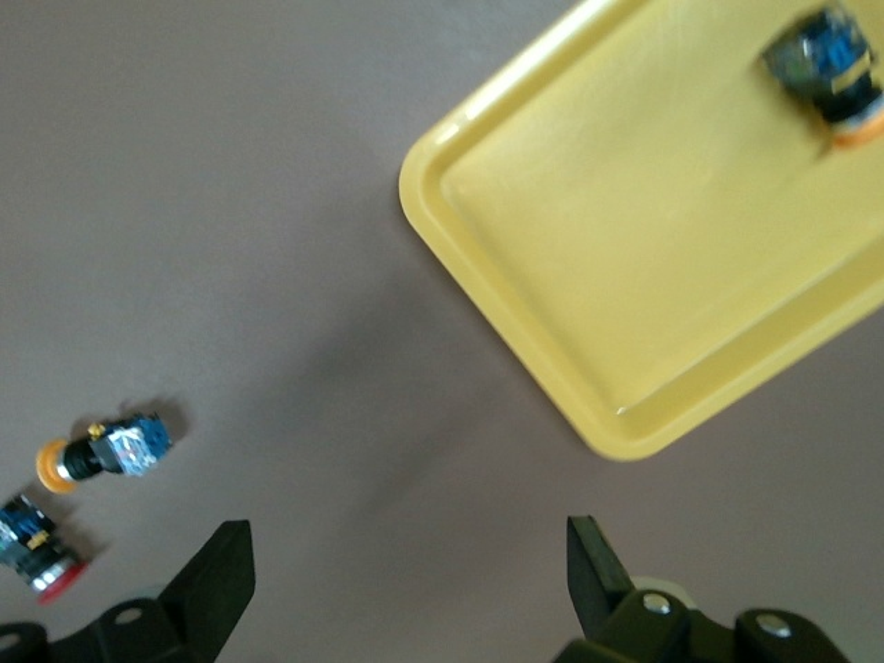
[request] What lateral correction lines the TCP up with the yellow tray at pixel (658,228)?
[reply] Relative to the jaws, the side-to-side position of the yellow tray is 6.1 in to the right.
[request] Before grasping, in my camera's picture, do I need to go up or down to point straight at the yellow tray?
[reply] For pointing at the yellow tray, the required shift in the wrist image is up.
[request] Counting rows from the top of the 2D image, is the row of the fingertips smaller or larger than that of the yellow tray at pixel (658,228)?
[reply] The row number is larger for the fingertips.
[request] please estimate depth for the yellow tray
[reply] From the look of it, the yellow tray is 13.9 in from the camera.
